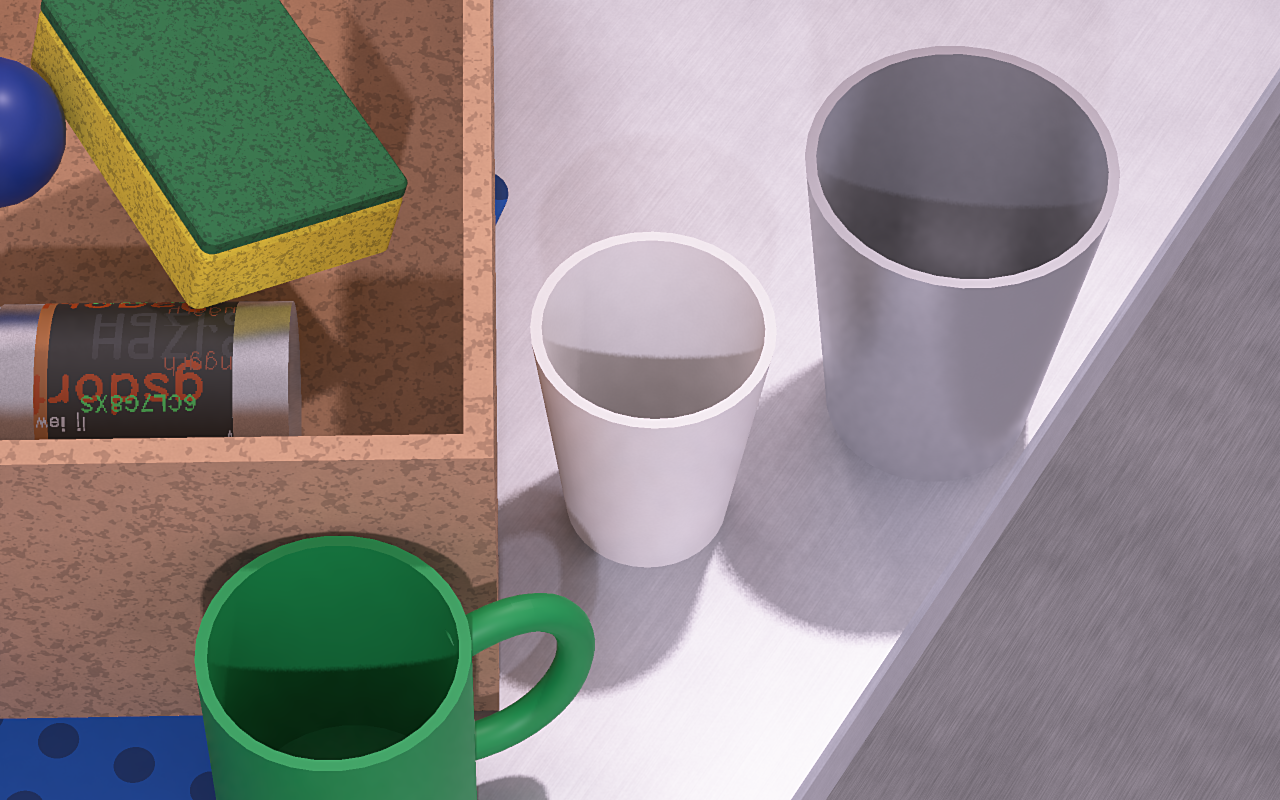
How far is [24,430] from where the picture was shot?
0.916 m

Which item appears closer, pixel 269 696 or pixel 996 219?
pixel 269 696

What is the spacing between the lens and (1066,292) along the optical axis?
0.903 meters

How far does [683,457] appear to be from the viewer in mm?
899

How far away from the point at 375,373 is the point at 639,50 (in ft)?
0.494

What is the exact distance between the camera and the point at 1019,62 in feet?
3.036

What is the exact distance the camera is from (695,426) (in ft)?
2.904

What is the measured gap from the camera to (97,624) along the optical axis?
88.3cm

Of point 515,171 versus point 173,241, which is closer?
point 173,241

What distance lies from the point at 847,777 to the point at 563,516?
0.948 meters

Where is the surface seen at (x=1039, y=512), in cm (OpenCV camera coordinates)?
(23.4, 6.6, 199.1)

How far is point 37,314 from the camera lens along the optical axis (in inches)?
36.64

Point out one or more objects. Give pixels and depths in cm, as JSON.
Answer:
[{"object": "cup", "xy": [650, 362], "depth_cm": 95.4}]

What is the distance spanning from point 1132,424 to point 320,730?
1.179 metres

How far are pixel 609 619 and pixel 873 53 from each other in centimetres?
22.6

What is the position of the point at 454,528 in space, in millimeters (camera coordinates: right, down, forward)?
(-46, 32, 852)

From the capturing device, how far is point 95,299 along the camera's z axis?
3.283ft

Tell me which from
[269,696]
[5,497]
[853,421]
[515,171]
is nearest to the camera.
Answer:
[5,497]
